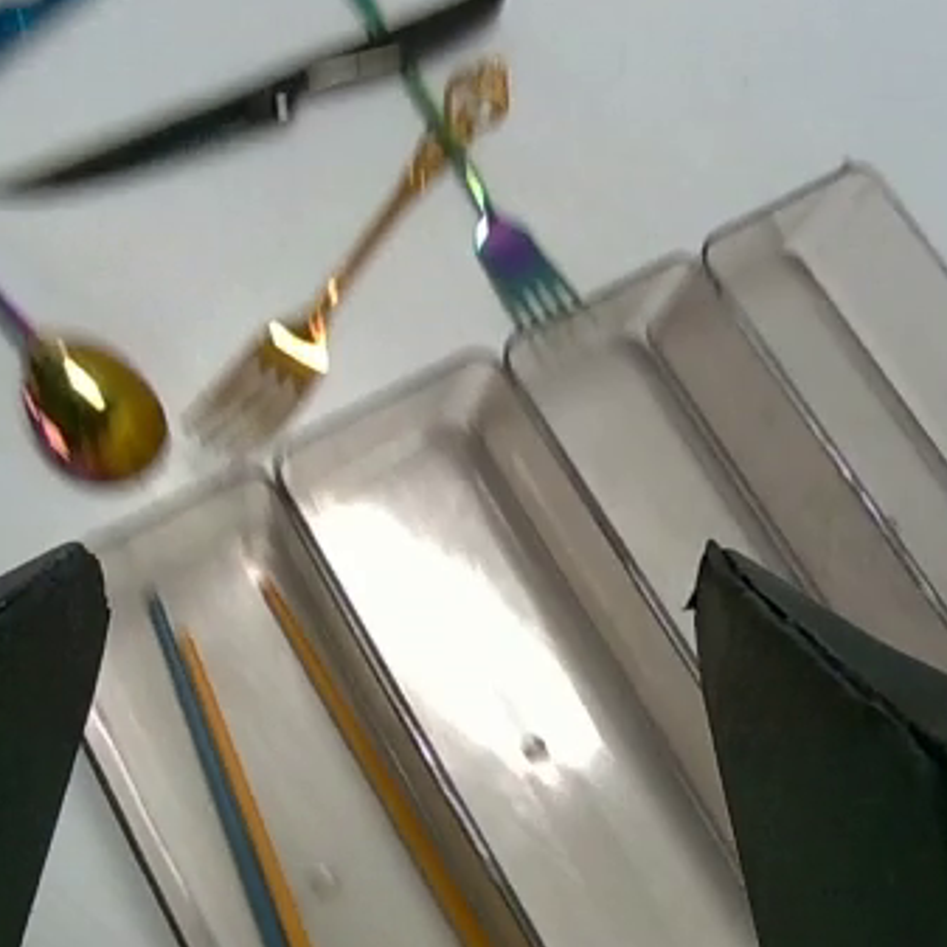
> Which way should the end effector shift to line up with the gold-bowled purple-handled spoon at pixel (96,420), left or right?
Left
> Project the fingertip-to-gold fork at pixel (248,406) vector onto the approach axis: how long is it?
Approx. 17.3 cm
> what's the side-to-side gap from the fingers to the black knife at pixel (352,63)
Left: 3.2 cm
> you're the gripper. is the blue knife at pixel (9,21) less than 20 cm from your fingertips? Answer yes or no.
No
